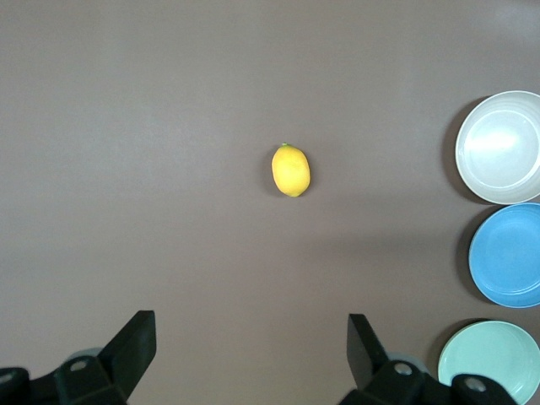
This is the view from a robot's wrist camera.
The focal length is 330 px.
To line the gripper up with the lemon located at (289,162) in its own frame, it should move 0.04 metres to the right and 0.10 metres up.
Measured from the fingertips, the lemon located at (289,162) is 0.40 metres away.
